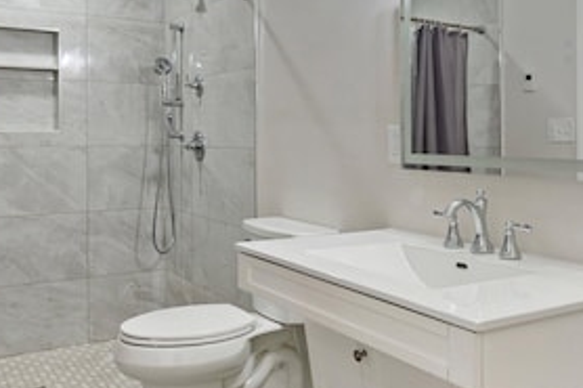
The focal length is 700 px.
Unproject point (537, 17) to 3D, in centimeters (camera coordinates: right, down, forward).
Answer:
(63, -45, 173)

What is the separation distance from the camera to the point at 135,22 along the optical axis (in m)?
4.21

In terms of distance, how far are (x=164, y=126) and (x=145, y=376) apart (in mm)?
2212

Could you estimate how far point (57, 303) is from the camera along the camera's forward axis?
4058 mm

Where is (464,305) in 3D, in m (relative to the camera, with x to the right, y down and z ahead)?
(0.34, 0.22, 1.34)

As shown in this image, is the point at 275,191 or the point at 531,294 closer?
the point at 531,294

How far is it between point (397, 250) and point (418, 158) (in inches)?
12.9

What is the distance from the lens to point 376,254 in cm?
202

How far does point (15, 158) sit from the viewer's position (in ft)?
12.9

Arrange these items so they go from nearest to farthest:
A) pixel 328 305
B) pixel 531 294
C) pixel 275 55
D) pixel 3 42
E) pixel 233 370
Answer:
1. pixel 531 294
2. pixel 328 305
3. pixel 233 370
4. pixel 275 55
5. pixel 3 42

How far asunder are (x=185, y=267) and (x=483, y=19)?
8.49 ft

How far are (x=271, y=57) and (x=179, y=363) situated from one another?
1.44 meters

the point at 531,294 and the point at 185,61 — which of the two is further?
the point at 185,61

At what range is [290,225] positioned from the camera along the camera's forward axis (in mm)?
2843

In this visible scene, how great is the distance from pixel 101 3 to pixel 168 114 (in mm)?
726

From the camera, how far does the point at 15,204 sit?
3936mm

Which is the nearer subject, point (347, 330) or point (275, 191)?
point (347, 330)

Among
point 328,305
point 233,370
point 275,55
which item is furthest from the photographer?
point 275,55

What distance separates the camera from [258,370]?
8.70 feet

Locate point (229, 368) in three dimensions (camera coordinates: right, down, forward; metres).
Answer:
(-0.20, 0.59, 2.39)

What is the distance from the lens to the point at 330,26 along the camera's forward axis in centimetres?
265

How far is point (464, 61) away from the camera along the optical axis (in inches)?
78.8

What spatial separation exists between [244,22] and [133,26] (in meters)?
1.13
